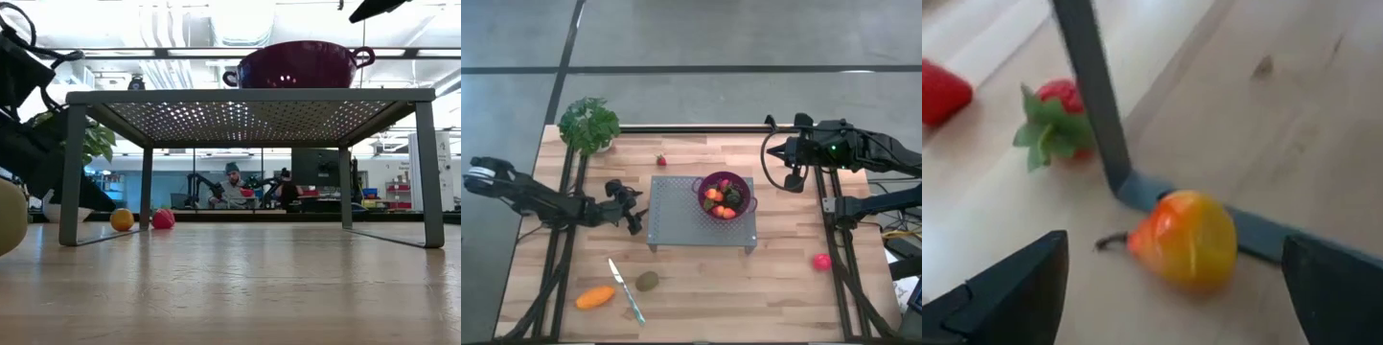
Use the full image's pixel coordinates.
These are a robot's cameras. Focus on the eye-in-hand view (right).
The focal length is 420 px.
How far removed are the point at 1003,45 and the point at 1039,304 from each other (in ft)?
0.71

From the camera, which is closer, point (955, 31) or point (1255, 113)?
point (1255, 113)

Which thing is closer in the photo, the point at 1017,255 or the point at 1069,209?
the point at 1017,255

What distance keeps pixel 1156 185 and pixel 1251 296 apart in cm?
5.8

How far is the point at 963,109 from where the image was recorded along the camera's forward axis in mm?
221

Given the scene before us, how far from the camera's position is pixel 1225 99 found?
7.93 inches

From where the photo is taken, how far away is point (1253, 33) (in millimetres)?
233

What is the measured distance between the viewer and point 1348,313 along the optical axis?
0.08 metres

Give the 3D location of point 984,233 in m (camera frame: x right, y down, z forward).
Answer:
(-0.069, 0.025, 0.167)

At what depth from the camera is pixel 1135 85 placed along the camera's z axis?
216 millimetres

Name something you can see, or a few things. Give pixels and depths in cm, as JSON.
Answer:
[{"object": "small yellow-orange fruit", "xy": [1183, 240], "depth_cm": 12.6}]

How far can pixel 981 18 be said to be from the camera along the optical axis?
0.28 meters

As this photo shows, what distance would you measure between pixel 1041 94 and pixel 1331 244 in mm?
127

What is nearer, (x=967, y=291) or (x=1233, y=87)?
(x=967, y=291)

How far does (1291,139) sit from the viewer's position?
180 millimetres

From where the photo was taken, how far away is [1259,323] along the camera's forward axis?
132 millimetres

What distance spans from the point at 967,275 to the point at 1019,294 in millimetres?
98

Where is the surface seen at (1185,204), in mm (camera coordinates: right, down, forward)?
(10, 10, 133)
